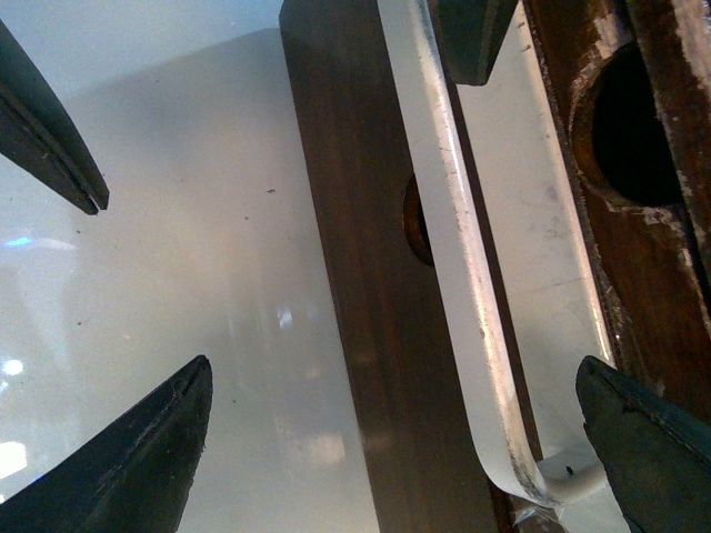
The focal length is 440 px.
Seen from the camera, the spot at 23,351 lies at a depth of 8 in.
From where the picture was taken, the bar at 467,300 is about 4 in away.
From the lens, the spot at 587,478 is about 4 in away.
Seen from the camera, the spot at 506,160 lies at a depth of 5 in.
